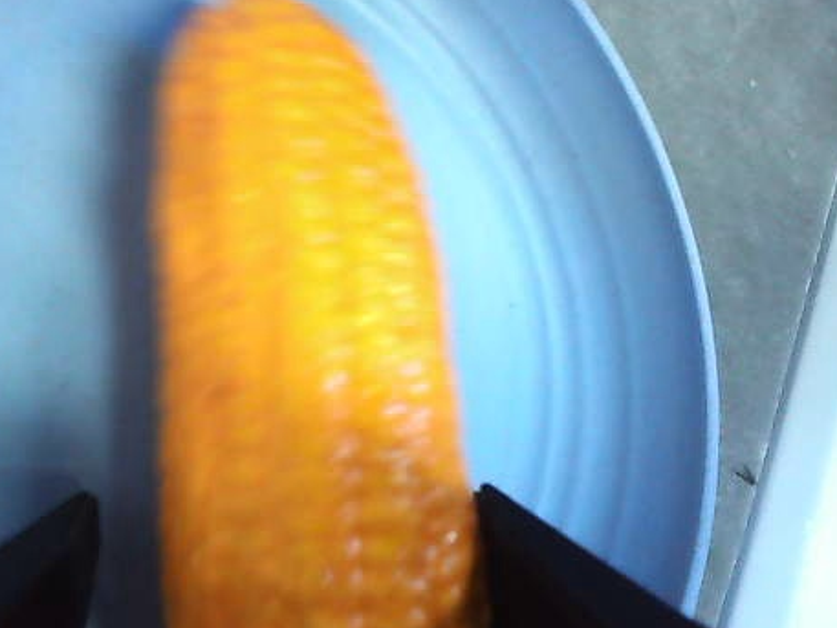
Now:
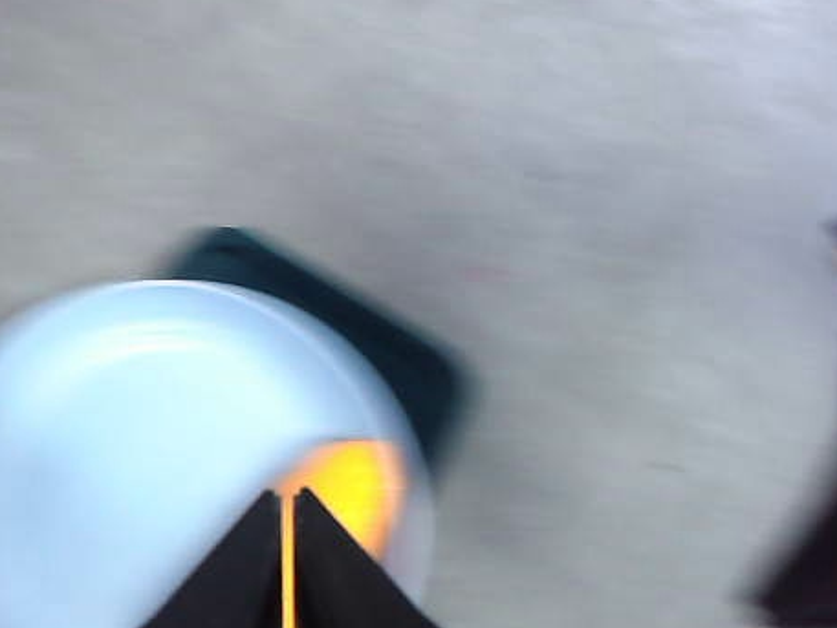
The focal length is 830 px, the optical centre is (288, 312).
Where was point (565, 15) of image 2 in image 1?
out of view
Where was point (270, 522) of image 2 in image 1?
on the gripper
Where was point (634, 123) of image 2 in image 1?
out of view
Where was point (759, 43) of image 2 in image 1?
out of view
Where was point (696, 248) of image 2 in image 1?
out of view
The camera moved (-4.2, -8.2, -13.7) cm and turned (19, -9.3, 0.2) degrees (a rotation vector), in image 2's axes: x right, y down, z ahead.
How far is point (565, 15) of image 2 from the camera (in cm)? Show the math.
Match in image 1: out of view, so can't triangulate
Estimated depth ~ 59.7 cm
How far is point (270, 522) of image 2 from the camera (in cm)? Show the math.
Match in image 1: it moves with the camera, so can't triangulate
Estimated depth ~ 10.9 cm
